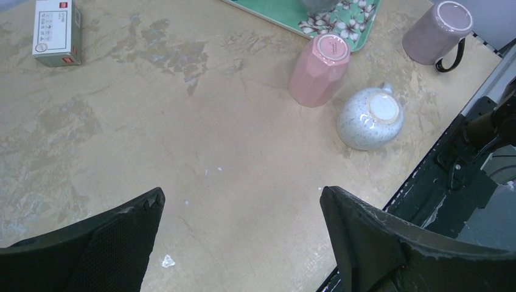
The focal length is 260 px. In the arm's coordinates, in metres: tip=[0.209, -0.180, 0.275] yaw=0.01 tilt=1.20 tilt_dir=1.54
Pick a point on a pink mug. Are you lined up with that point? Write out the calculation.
Pink mug: at (321, 66)
Spot straight below the gripper: (237, 227)
Gap right in the image: about 0.112 m
Gap up in the image: about 0.219 m
Image right, in the arm's axes = (cos(yaw), sin(yaw)) = (cos(0.01), sin(0.01)) = (1.000, 0.010)
Image up, in the arm's axes = (-sin(yaw), cos(yaw)) = (-0.010, 1.000)
Move = gap right * image right + gap up * image up = 0.112 * (1.000, 0.010) + 0.219 * (-0.010, 1.000) = (0.110, 0.220) m
New position = tip + move = (0.209, -0.180) + (0.110, 0.220) = (0.319, 0.040) m
Distance to move = sqrt(0.110^2 + 0.220^2) = 0.246 m
Lined up (within 0.02 m)? 0.246 >= 0.02, so no
